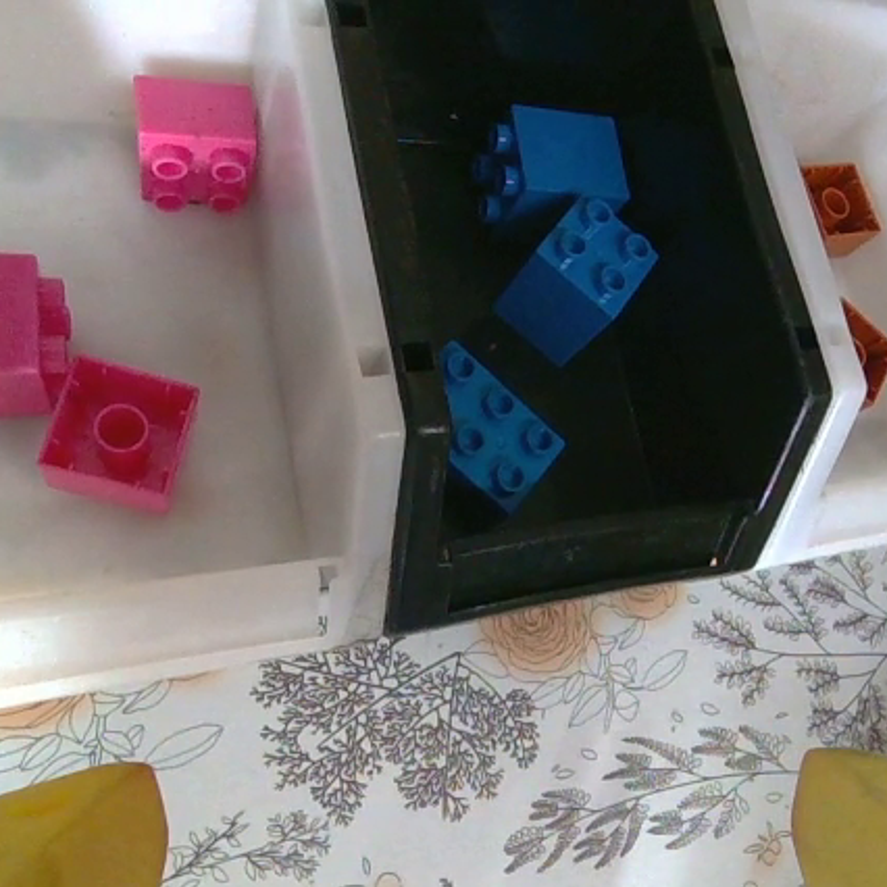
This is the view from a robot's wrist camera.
- With the camera's rightward direction counted as positive, is the sideways correction the gripper needs to line up with the pink brick at 9,321 negative or positive?
= negative
- After rotating the image a quarter turn to the left, would the pink brick at 9,321 sit below or above the pink lego at 194,125?
= below
